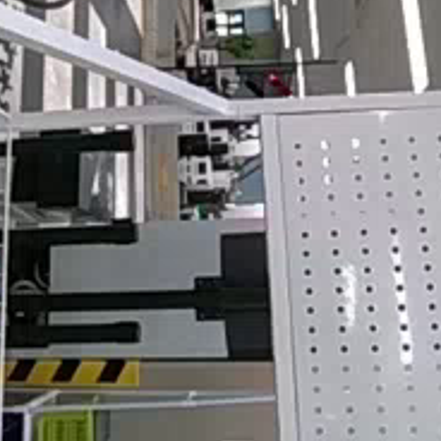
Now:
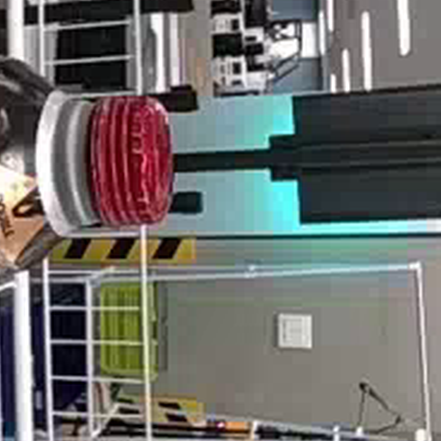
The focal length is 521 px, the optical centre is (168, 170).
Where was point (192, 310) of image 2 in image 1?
[136, 436]
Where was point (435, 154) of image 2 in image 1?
hidden
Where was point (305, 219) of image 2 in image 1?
[231, 355]
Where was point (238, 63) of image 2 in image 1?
[203, 163]
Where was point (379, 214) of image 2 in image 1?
hidden
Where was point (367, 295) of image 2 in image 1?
hidden
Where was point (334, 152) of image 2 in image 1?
[253, 294]
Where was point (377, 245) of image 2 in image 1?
hidden
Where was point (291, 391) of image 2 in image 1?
out of view
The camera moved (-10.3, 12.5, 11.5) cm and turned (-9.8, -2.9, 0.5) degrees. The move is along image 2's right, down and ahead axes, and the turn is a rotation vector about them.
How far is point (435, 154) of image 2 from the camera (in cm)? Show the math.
Match in image 1: hidden, so can't triangulate
Estimated depth: about 118.6 cm
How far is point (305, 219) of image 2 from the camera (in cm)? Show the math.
Match in image 1: (231, 355)
Lens distortion: small
With the camera's turn undone = (231, 355) rotated by (9.8, 2.9, -0.5) degrees = (256, 260)
Shift in x = 256 - 305 = -49 px
Pixels from centre = 256 - 168 = 88 px
Depth = (focal length * move right - pixels from centre * move ahead) / shift = (521 * (-10.3) - 88 * 11.5) / (-49) = (-5366.3 - 1012) / (-49) = -6378.3 / (-49) = 130.2 cm
